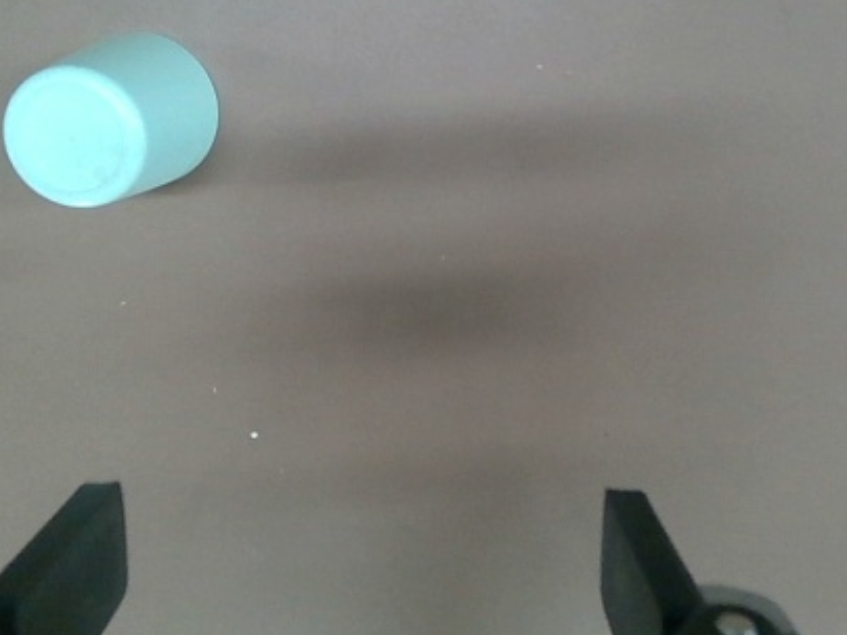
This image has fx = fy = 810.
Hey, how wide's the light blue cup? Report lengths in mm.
About 62 millimeters
